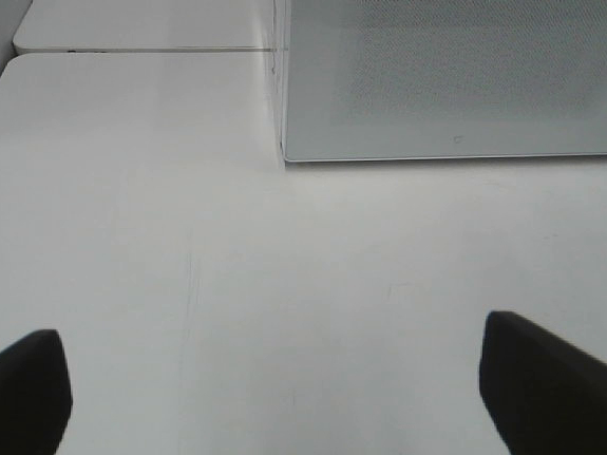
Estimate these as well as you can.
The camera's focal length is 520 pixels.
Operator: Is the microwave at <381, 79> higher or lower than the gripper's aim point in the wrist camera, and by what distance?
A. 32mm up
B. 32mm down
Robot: A
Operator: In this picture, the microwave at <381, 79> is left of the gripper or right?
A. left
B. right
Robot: B
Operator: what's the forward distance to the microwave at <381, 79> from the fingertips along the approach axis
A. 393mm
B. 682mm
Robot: A
